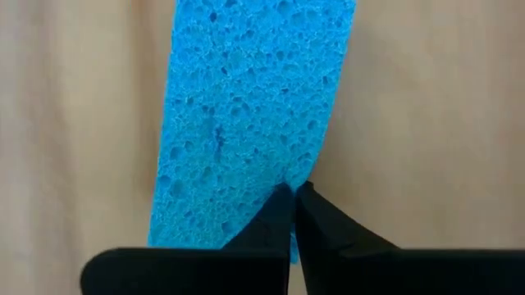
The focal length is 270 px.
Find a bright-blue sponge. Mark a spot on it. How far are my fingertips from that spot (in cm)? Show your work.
Where the fingertips would meet: at (289, 194), depth ~ 10.9 cm
Bright-blue sponge: at (259, 48), depth ~ 9.3 cm
Forward = object depth - fingertip depth = 9.3 - 10.9 = -1.6 cm
Right of the fingertips ~ -1.2 cm
Down from the fingertips ~ -5.4 cm
Total distance = sqrt(forward**2 + right**2 + down**2) = sqrt((-1.6)**2 + (-1.2)**2 + (-5.4)**2) = 5.8 cm
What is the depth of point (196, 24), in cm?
9.0
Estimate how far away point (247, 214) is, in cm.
10.3
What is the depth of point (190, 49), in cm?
9.1
